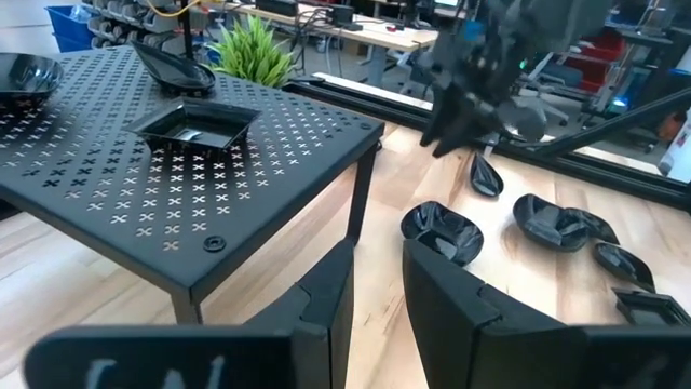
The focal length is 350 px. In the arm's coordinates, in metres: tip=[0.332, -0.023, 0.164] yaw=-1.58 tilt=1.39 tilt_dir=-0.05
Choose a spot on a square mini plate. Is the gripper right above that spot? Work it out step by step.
Square mini plate: pixel (195, 124)
Going straight down, the gripper lands at: (358, 330)
Offset right in the picture: about -0.113 m
Offset up in the picture: about 0.150 m
Picture right, in the arm's axes = (cos(yaw), sin(yaw)) = (cos(-1.58), sin(-1.58)) = (-0.009, -1.000)
Picture up, in the arm's axes = (-sin(yaw), cos(yaw)) = (1.000, -0.009)
Move = offset right * picture right + offset up * picture up = -0.113 * (-0.009, -1.000) + 0.150 * (1.000, -0.009) = (0.151, 0.112) m
New position = tip + move = (0.332, -0.023) + (0.151, 0.112) = (0.483, 0.089) m
Length of the move = sqrt(0.151^2 + 0.112^2) = 0.188 m
Lined up (within 0.02 m)? 0.188 >= 0.02, so no
